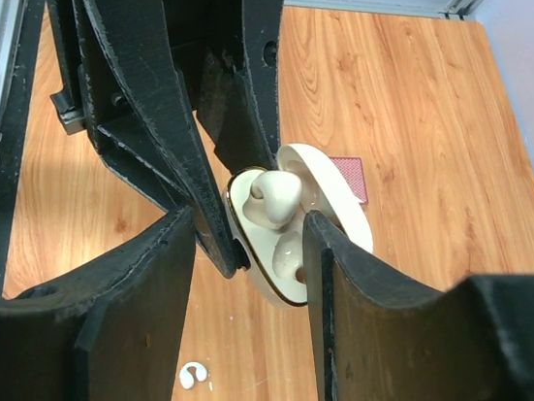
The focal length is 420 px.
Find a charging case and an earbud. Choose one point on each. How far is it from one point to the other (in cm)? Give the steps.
Charging case: pixel (329, 197), depth ~ 13.8 cm
Earbud: pixel (272, 202), depth ~ 14.1 cm
Gap in the image plane ~ 1.9 cm
Depth gap = 14.1 - 13.8 = 0.3 cm
Distance = sqrt(gap in the image plane**2 + depth gap**2) = sqrt(1.9**2 + 0.3**2) = 1.9 cm
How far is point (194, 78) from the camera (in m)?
0.178
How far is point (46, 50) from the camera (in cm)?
54.4
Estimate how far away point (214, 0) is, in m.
0.148
